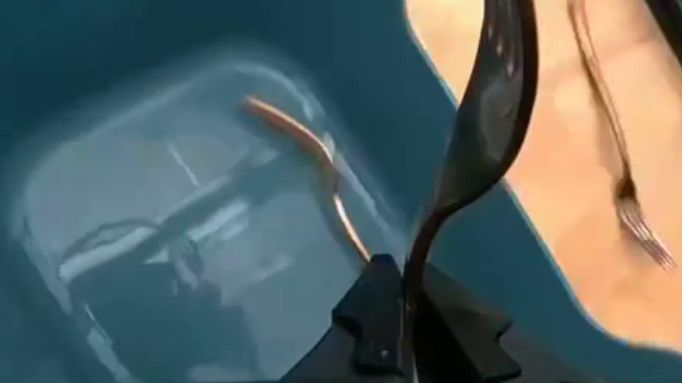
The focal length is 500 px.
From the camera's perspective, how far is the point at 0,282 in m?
0.176

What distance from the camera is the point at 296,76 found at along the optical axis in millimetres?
248

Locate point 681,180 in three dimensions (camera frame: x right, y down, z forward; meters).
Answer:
(0.263, -0.008, 0.372)

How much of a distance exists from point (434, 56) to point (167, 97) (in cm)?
15.5

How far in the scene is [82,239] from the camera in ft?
0.666

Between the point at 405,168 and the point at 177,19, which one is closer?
the point at 177,19

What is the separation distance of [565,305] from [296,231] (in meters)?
0.125

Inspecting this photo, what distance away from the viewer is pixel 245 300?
0.225 meters

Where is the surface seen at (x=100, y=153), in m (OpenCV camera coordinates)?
(-0.100, -0.016, 0.211)

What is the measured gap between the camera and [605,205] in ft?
1.093

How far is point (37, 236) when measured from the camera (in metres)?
0.196

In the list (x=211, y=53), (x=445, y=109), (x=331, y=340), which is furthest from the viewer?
(x=211, y=53)

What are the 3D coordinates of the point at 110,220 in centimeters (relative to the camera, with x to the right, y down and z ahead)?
(-9.5, 1.2, 20.8)

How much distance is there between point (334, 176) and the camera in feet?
0.827

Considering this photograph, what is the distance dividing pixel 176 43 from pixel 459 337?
19.3 cm

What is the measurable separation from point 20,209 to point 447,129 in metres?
0.170

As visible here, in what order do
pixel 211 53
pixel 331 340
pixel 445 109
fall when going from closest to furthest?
pixel 331 340
pixel 445 109
pixel 211 53

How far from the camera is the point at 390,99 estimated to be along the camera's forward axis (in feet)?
0.725

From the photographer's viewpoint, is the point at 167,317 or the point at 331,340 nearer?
the point at 331,340

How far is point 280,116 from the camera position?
0.240 meters

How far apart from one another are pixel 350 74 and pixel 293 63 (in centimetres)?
3.3

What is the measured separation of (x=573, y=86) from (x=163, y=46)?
26.7 centimetres

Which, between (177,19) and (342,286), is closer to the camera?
(177,19)
